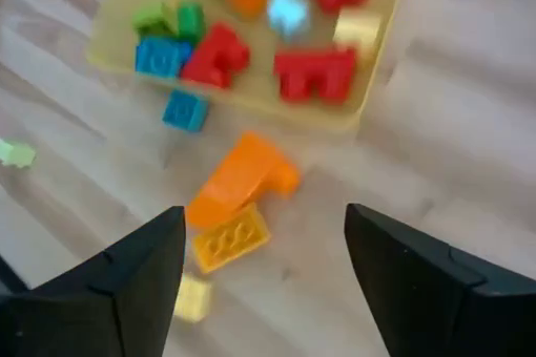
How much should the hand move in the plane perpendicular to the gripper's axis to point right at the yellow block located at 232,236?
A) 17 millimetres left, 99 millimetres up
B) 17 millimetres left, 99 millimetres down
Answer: B
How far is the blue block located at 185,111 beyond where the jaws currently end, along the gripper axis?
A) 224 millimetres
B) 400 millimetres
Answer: A
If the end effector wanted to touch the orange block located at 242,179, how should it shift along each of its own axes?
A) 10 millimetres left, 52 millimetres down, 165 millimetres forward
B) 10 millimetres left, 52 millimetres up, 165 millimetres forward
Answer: A
